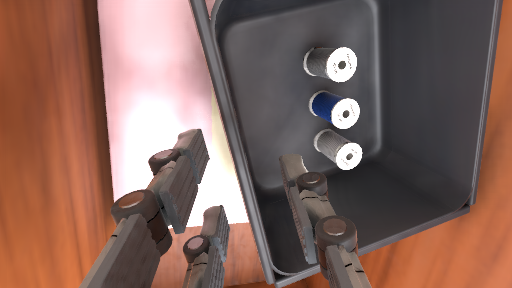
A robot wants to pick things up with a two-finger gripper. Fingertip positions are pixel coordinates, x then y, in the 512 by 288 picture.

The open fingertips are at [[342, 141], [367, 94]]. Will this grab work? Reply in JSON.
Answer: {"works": false, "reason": "misses"}

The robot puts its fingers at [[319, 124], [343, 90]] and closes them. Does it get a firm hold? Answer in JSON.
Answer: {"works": true}

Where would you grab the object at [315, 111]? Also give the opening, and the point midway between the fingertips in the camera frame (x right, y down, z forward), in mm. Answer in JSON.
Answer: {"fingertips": [[319, 129], [341, 83]], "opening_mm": 51, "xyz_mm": [76, -38, 280]}

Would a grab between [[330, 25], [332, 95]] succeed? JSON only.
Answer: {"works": false, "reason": "blocked"}

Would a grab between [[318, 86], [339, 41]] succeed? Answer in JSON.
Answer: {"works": true}

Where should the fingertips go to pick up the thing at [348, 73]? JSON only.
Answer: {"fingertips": [[321, 85], [327, 38]]}

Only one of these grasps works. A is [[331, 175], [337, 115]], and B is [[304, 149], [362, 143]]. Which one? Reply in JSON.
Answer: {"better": "B", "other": "blocked"}

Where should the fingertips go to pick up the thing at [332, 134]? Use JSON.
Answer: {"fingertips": [[319, 164], [347, 127]]}

